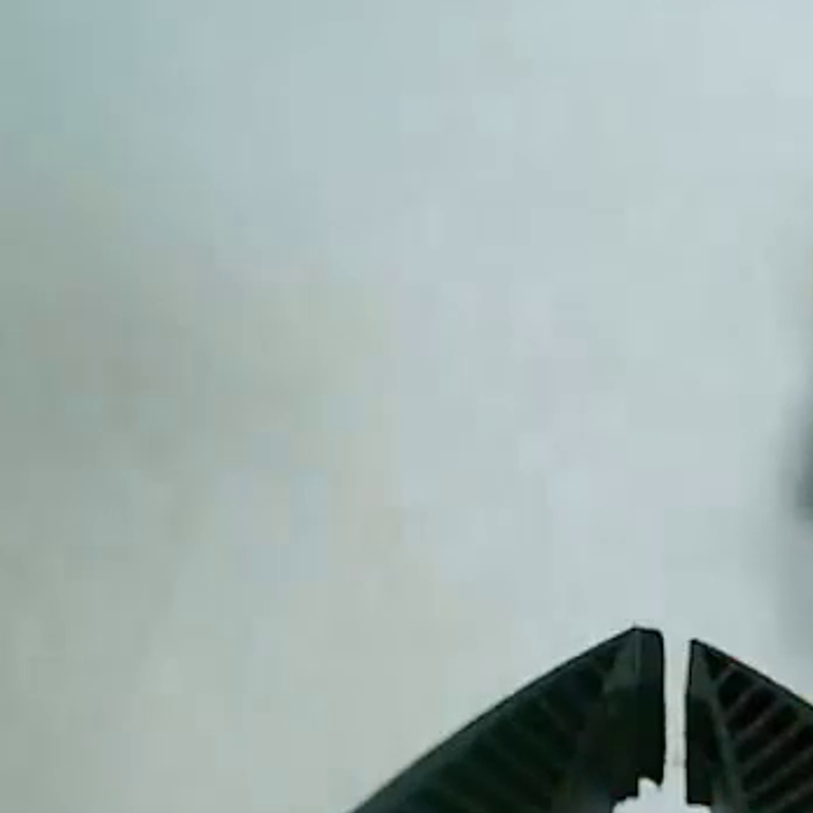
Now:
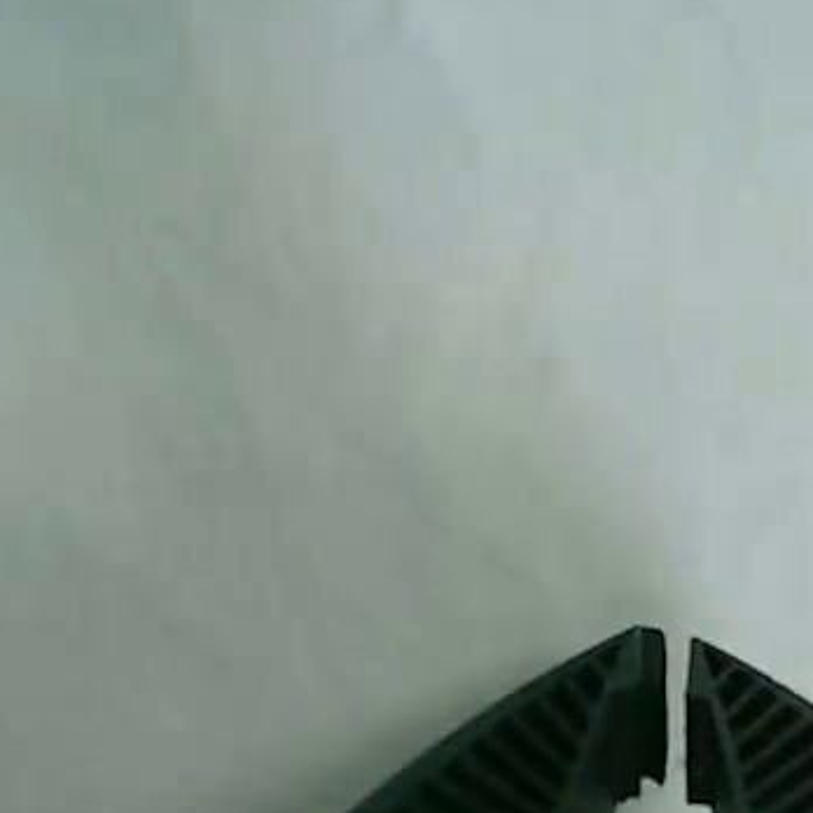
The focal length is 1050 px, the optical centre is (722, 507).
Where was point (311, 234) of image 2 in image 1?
[224, 745]
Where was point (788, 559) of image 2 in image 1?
out of view
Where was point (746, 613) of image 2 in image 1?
out of view
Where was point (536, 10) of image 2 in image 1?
[316, 613]
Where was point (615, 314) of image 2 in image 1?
[376, 751]
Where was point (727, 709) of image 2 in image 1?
on the gripper
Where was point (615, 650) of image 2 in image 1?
on the gripper
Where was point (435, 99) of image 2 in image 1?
[273, 666]
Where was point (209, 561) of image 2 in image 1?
out of view
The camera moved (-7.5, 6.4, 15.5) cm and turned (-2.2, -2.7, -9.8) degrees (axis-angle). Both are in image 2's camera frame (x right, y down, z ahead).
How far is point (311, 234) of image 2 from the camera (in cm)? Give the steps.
In image 1: (224, 745)
Lens distortion: small
Corrected for the turn = (224, 745) rotated by (2.2, 2.7, 9.8) degrees = (257, 617)
Parallax in y = 617 - 234 = 383 px
Pixels from centre = 617 - 507 = 110 px
Depth = (focal length * move down - pixels from centre * move ahead) / parallax = (1050 * 6.4 - 110 * 15.5) / 383 = (6720 - 1705) / 383 = 5015 / 383 = 13.1 cm
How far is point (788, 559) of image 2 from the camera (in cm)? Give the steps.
In image 1: out of view, so can't triangulate
Estimated depth ≈ 13.6 cm
